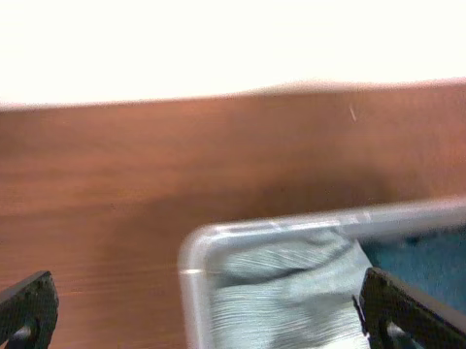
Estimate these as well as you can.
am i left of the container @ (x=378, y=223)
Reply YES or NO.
YES.
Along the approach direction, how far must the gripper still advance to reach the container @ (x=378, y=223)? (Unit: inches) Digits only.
6.4
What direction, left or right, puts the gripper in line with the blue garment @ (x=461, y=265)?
right
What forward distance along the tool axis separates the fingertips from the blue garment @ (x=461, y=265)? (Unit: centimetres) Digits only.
13.9
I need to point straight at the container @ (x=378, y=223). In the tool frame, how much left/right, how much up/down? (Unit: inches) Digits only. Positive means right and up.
[5.9, -3.5]
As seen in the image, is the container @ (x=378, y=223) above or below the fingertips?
Above.
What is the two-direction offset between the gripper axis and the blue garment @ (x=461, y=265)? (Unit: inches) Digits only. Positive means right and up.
[8.6, -4.6]
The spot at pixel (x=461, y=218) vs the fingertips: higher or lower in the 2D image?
Higher.
